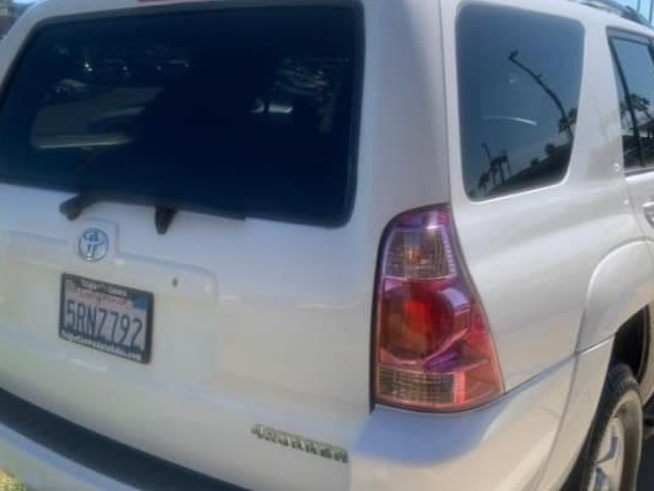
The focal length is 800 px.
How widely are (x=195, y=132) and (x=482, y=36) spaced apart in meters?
0.82

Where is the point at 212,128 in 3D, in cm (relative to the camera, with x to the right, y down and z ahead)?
(-31, -32, 220)

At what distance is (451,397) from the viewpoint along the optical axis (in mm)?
1829

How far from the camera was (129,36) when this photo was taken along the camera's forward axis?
2.51 metres

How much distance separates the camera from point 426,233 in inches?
72.2

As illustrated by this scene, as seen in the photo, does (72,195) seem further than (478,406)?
Yes

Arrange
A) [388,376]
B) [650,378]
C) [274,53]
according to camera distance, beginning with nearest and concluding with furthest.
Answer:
[388,376] → [274,53] → [650,378]

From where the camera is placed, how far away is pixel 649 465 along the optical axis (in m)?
3.74

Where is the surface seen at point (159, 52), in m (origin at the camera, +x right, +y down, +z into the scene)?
(-0.50, -0.58, 2.41)

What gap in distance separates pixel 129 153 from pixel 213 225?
45 centimetres

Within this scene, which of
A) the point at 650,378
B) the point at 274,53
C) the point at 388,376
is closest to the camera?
the point at 388,376

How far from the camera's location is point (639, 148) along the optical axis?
2990mm

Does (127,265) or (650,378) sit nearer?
(127,265)

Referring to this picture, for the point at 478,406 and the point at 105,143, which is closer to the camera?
the point at 478,406

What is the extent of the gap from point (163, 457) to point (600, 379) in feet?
4.25

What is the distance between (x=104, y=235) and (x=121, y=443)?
0.63m

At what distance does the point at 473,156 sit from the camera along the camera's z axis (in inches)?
79.2

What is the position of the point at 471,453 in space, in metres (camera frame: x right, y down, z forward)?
(0.33, 0.47, 1.81)

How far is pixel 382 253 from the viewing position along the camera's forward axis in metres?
1.83

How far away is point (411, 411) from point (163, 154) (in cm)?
100

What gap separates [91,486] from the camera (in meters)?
2.21

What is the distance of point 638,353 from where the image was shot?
2.96m

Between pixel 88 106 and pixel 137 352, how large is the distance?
86cm
